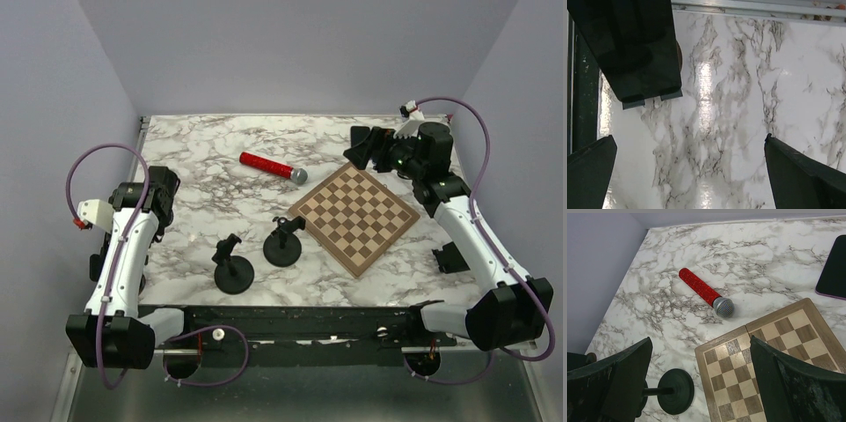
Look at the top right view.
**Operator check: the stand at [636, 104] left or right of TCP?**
Left.

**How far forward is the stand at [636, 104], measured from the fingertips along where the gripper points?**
Roughly 113mm.

